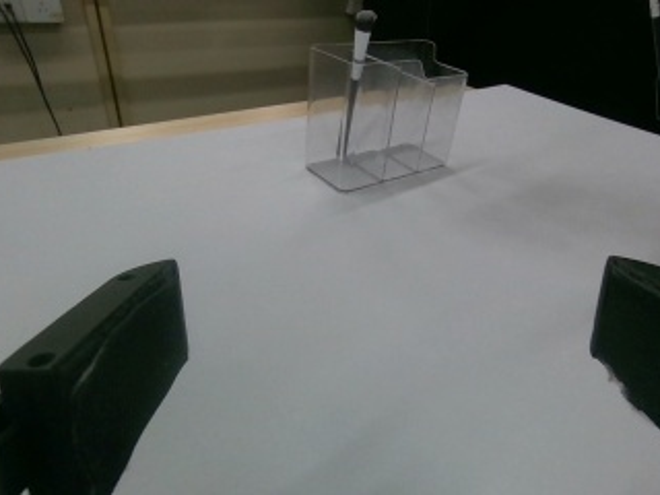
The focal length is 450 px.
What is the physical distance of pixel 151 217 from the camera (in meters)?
0.312

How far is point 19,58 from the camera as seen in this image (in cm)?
117.5

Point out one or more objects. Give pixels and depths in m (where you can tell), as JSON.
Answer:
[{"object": "thin brush", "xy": [355, 71], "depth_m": 0.304}, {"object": "clear plastic organizer", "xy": [386, 114]}]

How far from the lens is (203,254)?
0.924ft

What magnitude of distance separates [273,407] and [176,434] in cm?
4.0

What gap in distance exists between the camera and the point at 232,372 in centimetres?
21.0

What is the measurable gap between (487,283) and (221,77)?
4.857 feet

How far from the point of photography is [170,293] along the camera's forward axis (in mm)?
84

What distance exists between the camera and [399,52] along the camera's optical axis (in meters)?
0.387

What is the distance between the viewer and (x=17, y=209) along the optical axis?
0.308 meters

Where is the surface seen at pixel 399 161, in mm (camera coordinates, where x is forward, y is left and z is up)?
(376, -59, 72)

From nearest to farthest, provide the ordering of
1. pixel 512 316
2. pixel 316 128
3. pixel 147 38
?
pixel 512 316 → pixel 316 128 → pixel 147 38

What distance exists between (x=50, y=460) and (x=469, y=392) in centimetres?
18.6

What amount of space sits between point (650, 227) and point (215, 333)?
346 millimetres

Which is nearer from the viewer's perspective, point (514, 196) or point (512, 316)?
point (512, 316)

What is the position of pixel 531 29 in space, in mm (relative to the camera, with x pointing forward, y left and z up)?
(1148, -527, 570)

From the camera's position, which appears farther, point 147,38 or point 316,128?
point 147,38

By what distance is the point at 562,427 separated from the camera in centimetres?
19.6
